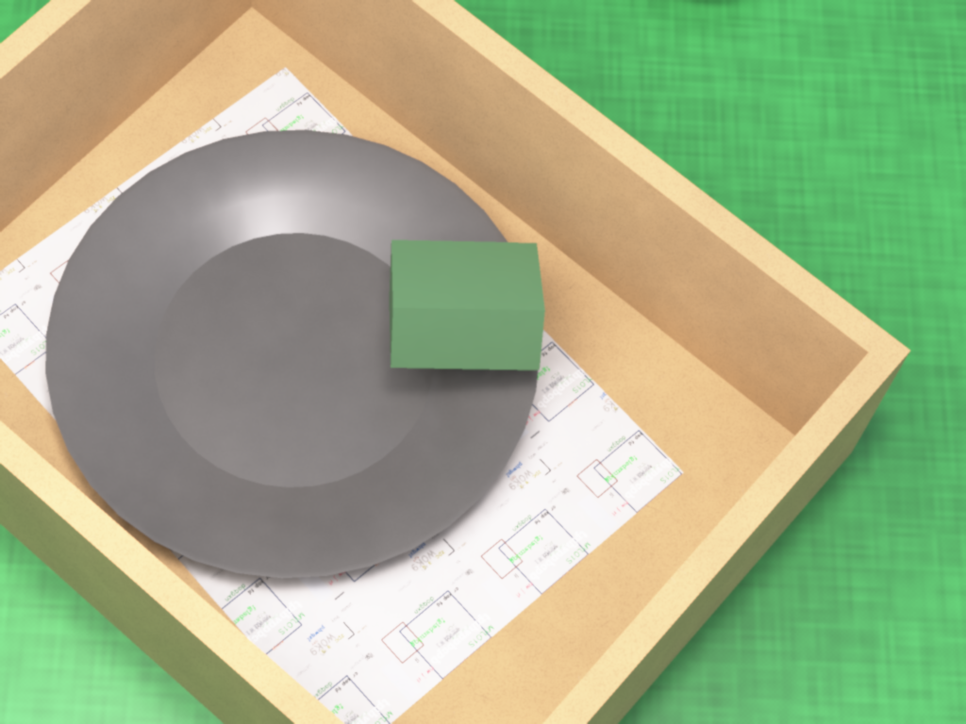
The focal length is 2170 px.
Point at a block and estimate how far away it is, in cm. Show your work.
Pixel: (465, 304)
Edge pixels: (389, 303), (543, 306)
Size in pixels = √((543 - 389)² + (306 - 303)²) = 154 px
Actual size ≈ 7.0 cm
Distance from the camera = focal length × actual size / size in pixels = 2170 × 7.0 / 154 = 98.6 cm
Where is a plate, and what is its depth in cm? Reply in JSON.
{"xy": [273, 358], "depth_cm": 105.1}
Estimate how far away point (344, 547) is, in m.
1.000
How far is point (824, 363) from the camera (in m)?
0.981
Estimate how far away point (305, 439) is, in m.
1.034
